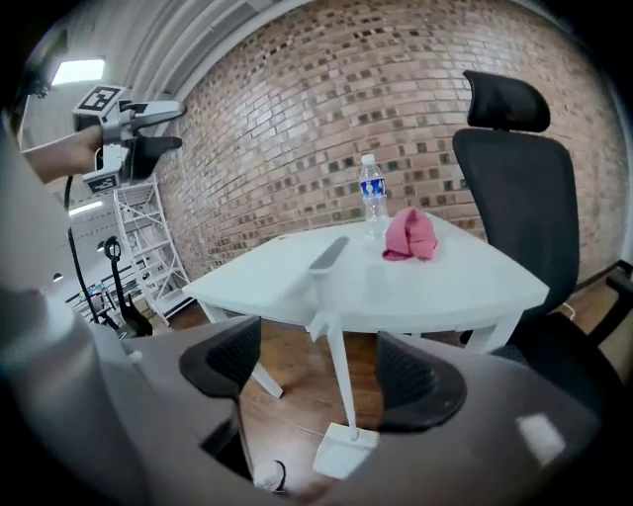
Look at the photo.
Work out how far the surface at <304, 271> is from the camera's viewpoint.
0.315 m

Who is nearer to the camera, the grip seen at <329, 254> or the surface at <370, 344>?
the grip seen at <329, 254>

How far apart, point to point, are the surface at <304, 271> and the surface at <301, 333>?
0.933 m

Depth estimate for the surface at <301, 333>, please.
1.029 m

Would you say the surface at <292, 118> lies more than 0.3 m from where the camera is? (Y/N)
Y

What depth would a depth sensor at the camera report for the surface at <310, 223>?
0.786 m

